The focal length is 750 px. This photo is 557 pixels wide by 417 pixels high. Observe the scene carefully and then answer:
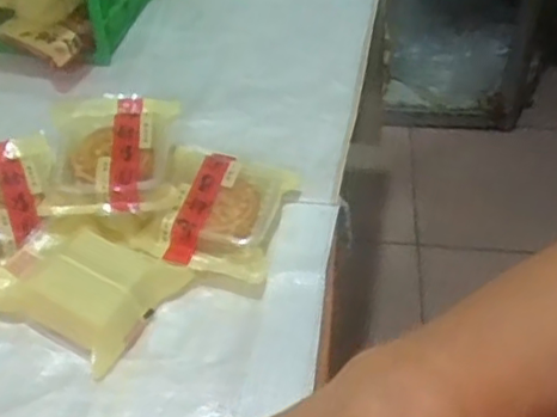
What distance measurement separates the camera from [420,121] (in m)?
1.665

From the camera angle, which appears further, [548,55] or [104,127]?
[548,55]

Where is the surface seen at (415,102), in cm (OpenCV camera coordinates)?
(30.0, -23.3, 165.5)

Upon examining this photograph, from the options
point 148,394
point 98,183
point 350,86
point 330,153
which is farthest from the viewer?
point 350,86

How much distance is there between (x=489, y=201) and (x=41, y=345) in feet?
3.933

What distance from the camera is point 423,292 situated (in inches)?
56.40

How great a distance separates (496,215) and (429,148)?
24.6 centimetres

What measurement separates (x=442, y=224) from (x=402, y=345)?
47.32 inches

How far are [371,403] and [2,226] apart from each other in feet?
1.310

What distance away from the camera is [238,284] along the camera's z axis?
0.587m

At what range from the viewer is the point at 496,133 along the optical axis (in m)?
1.706

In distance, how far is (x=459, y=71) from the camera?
162.7 centimetres

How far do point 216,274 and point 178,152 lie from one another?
136 mm

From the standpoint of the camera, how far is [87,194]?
0.581 metres

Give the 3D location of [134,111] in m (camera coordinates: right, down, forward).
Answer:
(-0.122, -0.082, 0.631)

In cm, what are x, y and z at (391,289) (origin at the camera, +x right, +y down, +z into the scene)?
(20.9, 15.1, 141.3)

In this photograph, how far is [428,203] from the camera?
5.021 ft

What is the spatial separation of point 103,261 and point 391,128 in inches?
46.65

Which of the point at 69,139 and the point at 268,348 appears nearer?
the point at 268,348

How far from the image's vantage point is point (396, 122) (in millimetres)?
1664

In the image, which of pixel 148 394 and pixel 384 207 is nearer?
pixel 148 394

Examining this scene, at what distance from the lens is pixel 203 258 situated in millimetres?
588

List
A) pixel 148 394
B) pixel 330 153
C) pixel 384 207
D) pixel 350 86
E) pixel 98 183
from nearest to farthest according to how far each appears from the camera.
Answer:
pixel 148 394 → pixel 98 183 → pixel 330 153 → pixel 350 86 → pixel 384 207
